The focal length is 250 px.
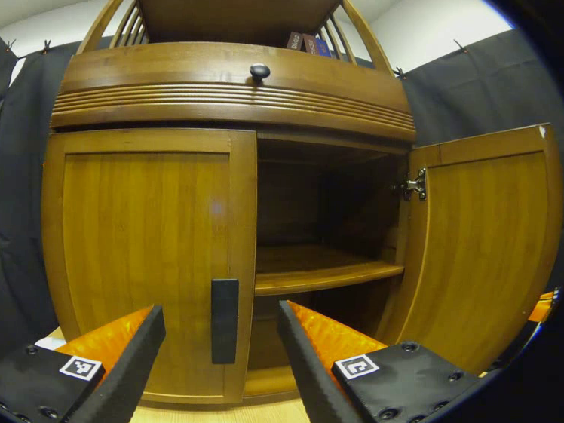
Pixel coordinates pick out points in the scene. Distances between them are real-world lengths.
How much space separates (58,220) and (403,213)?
1.678 ft

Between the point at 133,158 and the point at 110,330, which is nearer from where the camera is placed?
the point at 110,330

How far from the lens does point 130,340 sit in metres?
0.08

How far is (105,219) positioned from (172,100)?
0.18 meters

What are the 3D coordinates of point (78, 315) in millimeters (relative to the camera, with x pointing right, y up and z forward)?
(-251, -167, 204)

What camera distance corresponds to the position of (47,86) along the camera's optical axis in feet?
1.66

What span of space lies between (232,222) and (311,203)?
0.44m

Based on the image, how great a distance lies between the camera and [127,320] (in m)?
0.10

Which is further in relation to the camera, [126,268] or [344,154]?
[344,154]

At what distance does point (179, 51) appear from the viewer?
9.31 inches

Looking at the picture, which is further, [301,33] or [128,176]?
[301,33]

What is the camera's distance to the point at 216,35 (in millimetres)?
601

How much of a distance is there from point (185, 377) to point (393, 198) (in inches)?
19.11

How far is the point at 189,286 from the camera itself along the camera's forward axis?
25.5cm

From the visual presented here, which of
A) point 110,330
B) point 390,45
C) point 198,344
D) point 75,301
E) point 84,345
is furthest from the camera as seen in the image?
point 390,45

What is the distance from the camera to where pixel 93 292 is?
21.2 centimetres

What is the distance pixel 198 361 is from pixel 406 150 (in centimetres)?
48.9

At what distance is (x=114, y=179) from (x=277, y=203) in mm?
460

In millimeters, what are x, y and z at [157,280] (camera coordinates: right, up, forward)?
(-138, -94, 242)

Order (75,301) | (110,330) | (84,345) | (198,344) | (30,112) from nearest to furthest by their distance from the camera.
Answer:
(84,345), (110,330), (75,301), (198,344), (30,112)

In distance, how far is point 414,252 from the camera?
1.169 feet

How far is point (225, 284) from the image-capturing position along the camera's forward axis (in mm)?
256

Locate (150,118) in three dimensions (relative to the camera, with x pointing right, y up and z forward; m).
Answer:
(-0.148, 0.124, 0.231)
